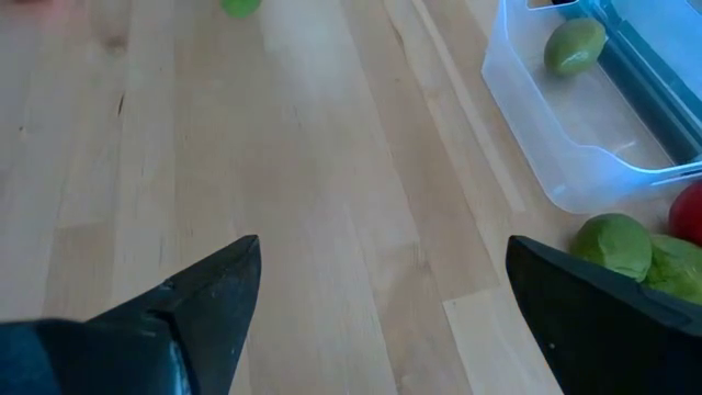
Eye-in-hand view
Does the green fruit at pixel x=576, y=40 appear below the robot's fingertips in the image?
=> no
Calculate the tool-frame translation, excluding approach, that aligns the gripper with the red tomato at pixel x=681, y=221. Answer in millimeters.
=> right: 230, down: 50
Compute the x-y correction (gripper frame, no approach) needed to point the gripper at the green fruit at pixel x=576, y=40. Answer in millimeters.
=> right: 195, up: 77
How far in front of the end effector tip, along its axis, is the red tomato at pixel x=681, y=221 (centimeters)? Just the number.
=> 13.9
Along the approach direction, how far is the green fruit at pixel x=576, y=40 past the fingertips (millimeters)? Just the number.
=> 256
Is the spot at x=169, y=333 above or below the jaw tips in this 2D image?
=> below
